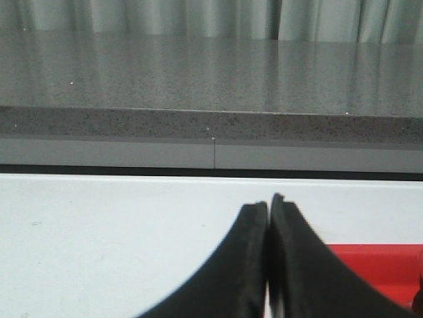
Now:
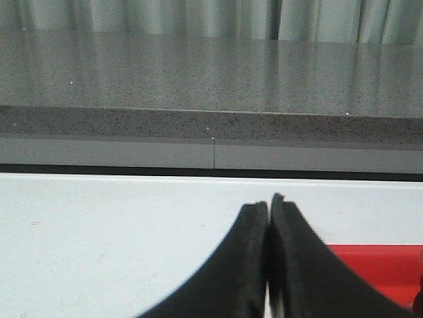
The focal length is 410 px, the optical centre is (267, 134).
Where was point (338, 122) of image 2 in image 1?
[338, 121]
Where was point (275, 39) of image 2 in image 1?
[274, 38]
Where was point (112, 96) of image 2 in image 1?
[112, 96]
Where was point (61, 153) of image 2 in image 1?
[62, 153]
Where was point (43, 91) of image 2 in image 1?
[43, 92]
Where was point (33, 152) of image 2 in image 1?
[34, 152]
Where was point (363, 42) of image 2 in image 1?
[362, 41]
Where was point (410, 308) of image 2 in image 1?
[409, 307]
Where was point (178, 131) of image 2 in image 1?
[178, 131]
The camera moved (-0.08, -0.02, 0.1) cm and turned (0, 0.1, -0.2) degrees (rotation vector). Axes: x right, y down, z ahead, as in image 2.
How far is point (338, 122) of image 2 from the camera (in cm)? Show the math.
In image 1: (338, 121)
Lens distortion: small
Without the rotation = (338, 121) rotated by (0, -0.1, 0.2) degrees = (337, 121)
Disparity in x = 337 − 338 = -1 px, too small to triangulate
Estimated depth ≈ 54.2 cm
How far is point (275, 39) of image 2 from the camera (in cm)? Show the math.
In image 1: (274, 38)
Lens distortion: small
Without the rotation = (274, 38) rotated by (0, -0.1, 0.2) degrees = (274, 38)
Disparity in x = 274 − 275 = -1 px, too small to triangulate
Estimated depth ≈ 105.8 cm
